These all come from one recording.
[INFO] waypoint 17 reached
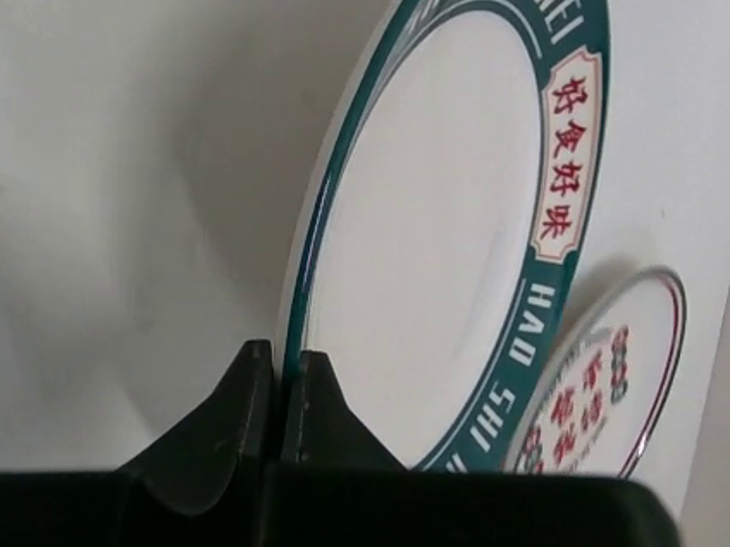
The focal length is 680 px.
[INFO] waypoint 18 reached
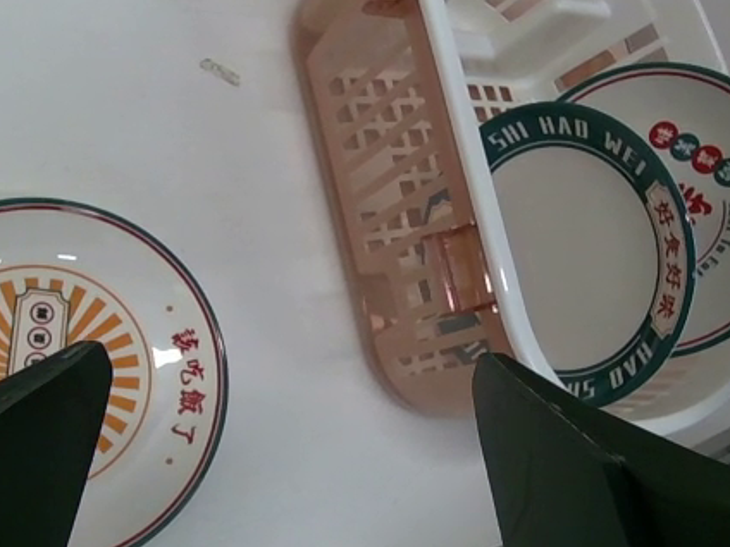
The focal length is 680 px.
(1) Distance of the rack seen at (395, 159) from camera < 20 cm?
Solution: no
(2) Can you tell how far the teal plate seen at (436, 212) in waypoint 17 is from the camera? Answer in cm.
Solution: 22.4
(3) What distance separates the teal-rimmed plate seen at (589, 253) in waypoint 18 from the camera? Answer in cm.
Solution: 42.5
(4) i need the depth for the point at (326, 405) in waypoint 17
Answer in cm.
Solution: 10.5
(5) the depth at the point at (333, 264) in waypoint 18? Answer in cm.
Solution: 49.1
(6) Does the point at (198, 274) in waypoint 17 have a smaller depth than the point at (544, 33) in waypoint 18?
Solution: yes
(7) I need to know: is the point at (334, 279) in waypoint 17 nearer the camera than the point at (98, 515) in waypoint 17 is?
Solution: no
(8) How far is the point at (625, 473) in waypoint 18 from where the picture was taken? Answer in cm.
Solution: 8.1
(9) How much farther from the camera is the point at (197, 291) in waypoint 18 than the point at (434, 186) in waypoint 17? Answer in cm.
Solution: 18.0
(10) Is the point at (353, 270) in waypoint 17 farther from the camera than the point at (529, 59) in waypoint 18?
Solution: no
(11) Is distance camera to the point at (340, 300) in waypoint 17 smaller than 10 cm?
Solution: no
